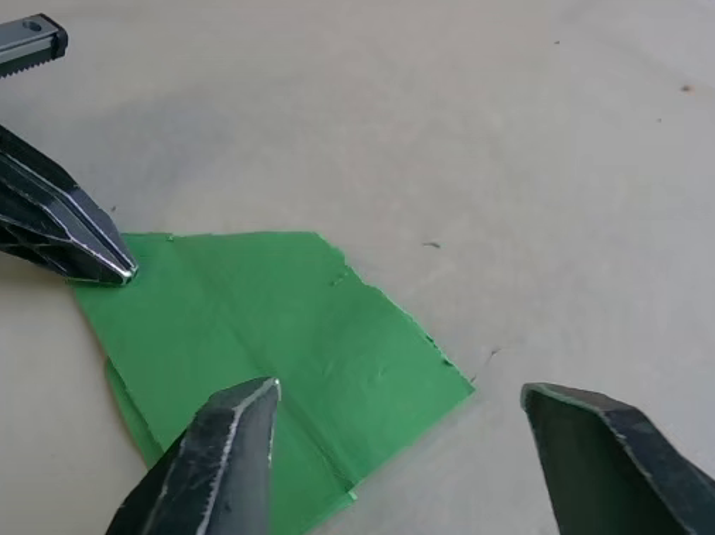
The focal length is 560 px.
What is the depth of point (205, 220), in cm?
18.5
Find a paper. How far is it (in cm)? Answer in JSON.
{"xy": [223, 311], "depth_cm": 16.8}
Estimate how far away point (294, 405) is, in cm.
15.1
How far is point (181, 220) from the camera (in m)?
0.185
